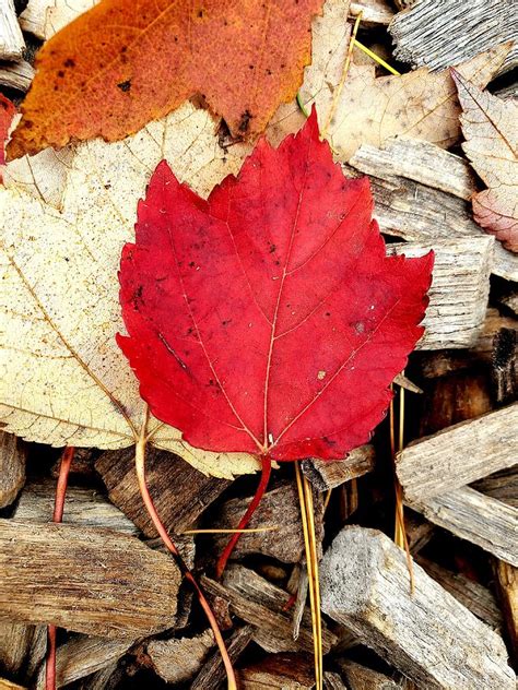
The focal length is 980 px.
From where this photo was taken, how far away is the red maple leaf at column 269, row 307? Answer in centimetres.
The red maple leaf at column 269, row 307 sits about 22.8 cm away.
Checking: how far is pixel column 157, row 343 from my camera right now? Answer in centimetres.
Pixel column 157, row 343 sits about 22.5 cm away.
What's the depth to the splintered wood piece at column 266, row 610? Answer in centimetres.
I'd say 25.5 cm.
